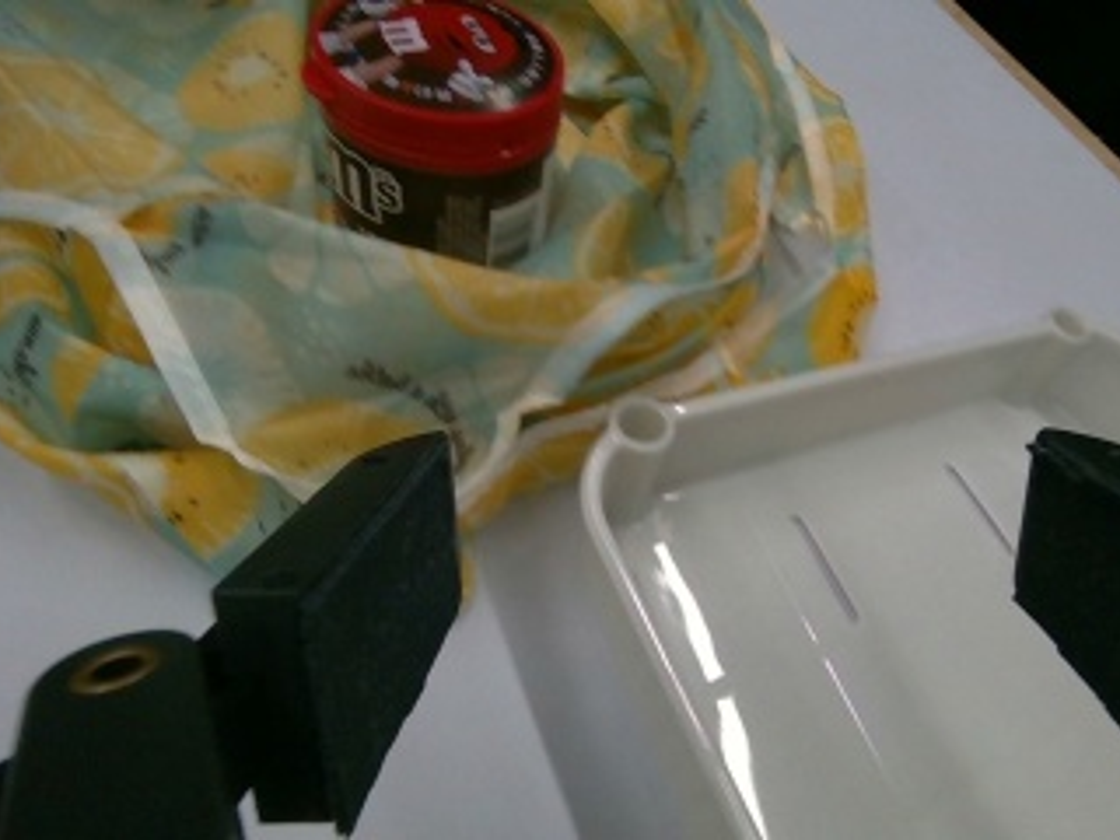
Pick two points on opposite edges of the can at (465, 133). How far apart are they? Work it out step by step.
Actual span ≈ 5.7 cm
Edges: (327, 133), (554, 133)
Apparent span = 554 − 327 = 227 px
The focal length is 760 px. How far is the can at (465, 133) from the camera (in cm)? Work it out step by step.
Distance = focal length × actual span / apparent span = 760 × 5.7 / 227 = 19.1 cm
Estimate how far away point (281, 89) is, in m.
0.242
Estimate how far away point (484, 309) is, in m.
0.165
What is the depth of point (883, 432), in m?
0.258
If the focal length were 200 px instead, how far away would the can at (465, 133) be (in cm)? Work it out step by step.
Distance = focal length × actual span / apparent span = 200 × 5.7 / 227 = 5.0 cm
